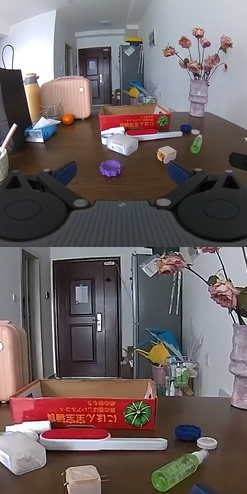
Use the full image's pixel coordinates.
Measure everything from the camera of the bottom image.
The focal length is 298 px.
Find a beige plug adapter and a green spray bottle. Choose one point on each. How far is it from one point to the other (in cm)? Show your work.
Beige plug adapter: at (83, 483), depth ≈ 38.1 cm
Green spray bottle: at (178, 470), depth ≈ 40.7 cm
Difference across the image ≈ 13.4 cm
Depth difference = 40.7 − 38.1 = 2.6 cm
Total distance = √(difference across the image² + depth difference²) = √(13.4² + 2.6²) = 13.6 cm
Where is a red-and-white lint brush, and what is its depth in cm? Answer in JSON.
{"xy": [102, 440], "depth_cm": 52.5}
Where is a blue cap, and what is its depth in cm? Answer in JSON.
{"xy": [187, 432], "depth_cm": 56.2}
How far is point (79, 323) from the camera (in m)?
4.964
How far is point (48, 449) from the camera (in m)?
0.538
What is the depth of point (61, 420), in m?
0.652
